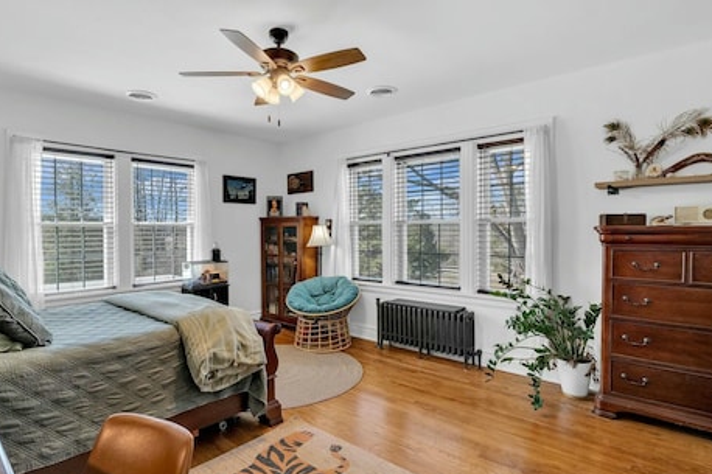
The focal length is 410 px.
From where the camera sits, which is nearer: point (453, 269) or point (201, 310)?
point (201, 310)

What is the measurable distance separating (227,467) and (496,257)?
9.64ft

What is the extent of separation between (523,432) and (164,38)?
11.4 ft

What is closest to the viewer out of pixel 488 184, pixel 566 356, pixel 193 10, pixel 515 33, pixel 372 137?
pixel 193 10

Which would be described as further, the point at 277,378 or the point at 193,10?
the point at 277,378

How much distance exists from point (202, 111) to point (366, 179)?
6.56ft

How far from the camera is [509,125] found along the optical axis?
3.81 meters

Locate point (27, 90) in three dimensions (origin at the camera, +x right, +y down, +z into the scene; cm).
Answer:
(-295, -131, 353)

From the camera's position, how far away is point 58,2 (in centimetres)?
216

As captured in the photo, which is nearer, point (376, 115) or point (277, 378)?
point (277, 378)

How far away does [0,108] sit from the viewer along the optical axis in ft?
11.4

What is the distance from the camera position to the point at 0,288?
6.68 feet

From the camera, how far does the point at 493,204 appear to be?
4.03m

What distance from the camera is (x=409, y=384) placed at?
3565mm

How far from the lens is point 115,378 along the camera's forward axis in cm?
215

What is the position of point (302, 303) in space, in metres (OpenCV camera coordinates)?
(-0.62, 0.76, 4.66)

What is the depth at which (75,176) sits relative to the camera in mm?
4010

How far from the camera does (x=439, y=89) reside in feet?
12.4

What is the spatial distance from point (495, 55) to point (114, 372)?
3.22m

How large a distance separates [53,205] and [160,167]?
3.79ft

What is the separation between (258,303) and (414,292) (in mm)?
2297

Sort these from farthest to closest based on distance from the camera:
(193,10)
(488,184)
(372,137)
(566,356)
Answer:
(372,137) > (488,184) > (566,356) > (193,10)

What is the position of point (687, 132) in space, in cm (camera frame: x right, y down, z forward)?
(234, -74, 301)
